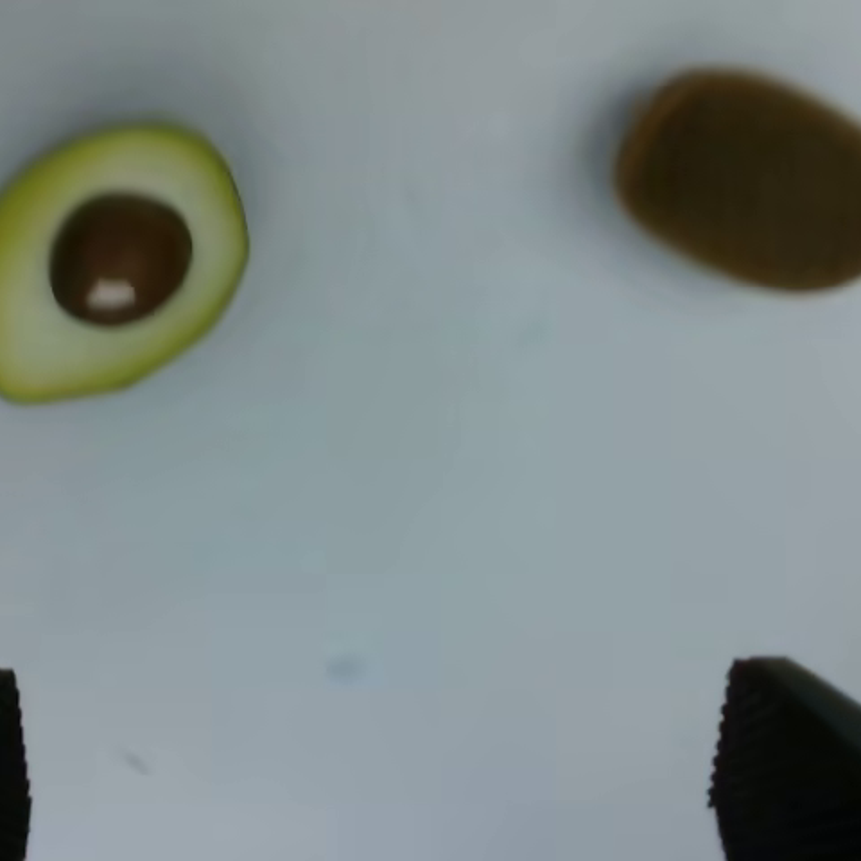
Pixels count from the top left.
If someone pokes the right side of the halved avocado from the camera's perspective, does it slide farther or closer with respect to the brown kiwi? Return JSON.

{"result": "farther"}

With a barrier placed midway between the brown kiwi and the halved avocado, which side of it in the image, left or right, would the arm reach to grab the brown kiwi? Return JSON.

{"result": "right"}

